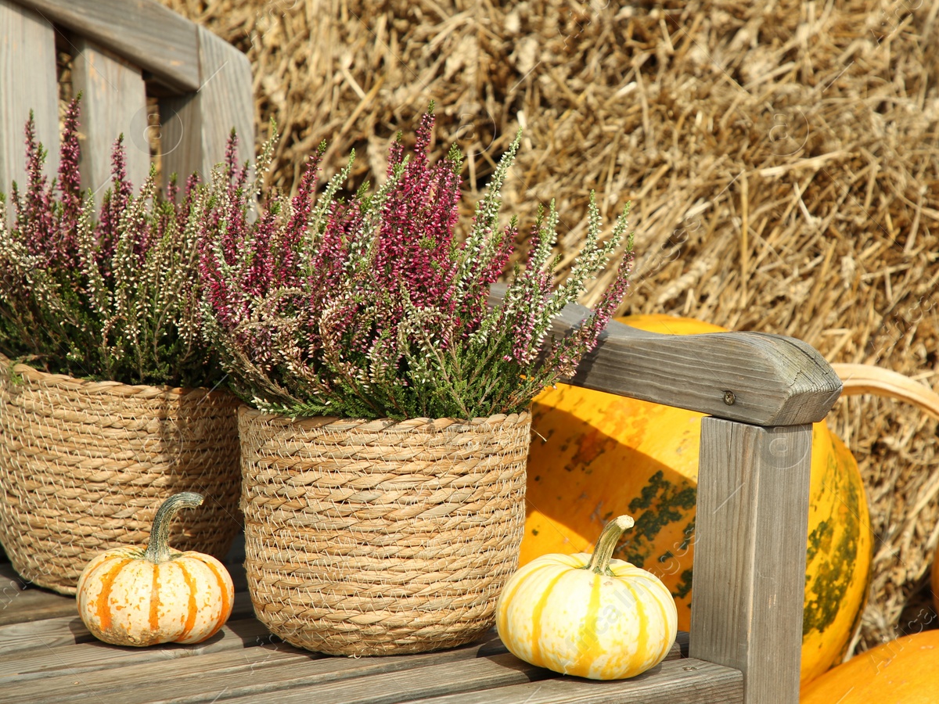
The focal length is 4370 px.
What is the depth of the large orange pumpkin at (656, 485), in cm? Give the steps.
Endpoints: (532, 409), (871, 551)
Actual size ≈ 25.3 cm
Size in the image = √((871 - 532)² + (551 - 409)²) = 368 px
Depth = focal length × actual size / size in the image = 4370 × 25.3 / 368 = 300.4 cm
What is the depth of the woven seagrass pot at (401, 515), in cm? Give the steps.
Endpoints: (244, 526), (524, 526)
Actual size ≈ 17.9 cm
Size in the image = 524 - 244 = 280 px
Depth = focal length × actual size / size in the image = 4370 × 17.9 / 280 = 279.4 cm
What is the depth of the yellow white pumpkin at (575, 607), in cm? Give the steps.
Endpoints: (513, 654), (659, 579)
Actual size ≈ 10.4 cm
Size in the image = √((659 - 513)² + (654 - 579)²) = 164 px
Depth = focal length × actual size / size in the image = 4370 × 10.4 / 164 = 277.1 cm
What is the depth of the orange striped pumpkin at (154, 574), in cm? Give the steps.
Endpoints: (77, 584), (233, 585)
Actual size ≈ 10.1 cm
Size in the image = √((233 - 77)² + (585 - 584)²) = 156 px
Depth = focal length × actual size / size in the image = 4370 × 10.1 / 156 = 282.9 cm
